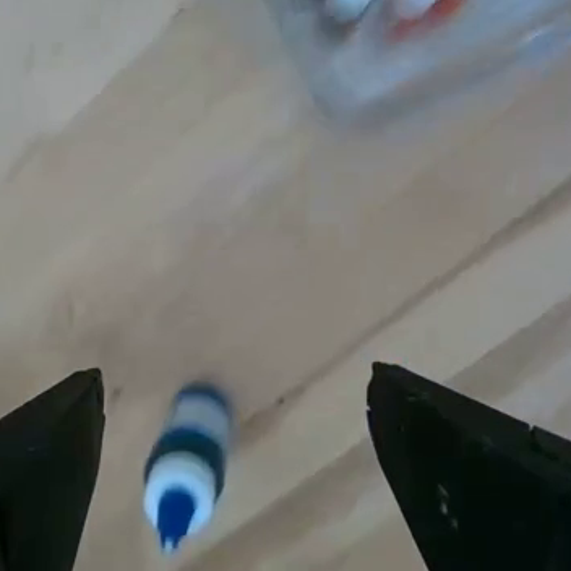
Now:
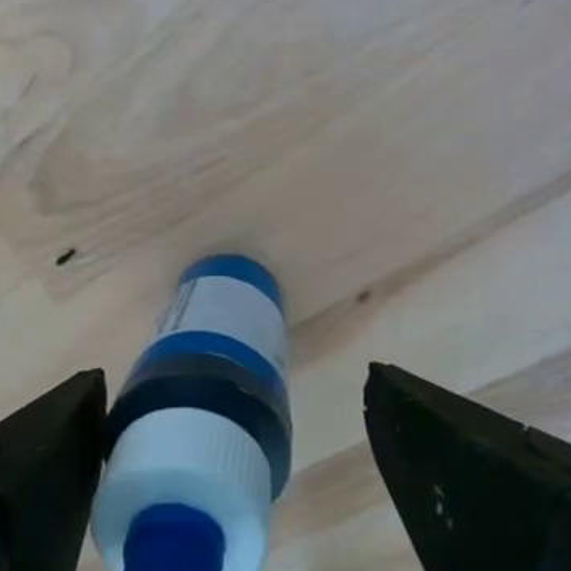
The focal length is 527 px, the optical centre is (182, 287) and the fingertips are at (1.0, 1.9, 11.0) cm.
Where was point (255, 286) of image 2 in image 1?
[215, 401]
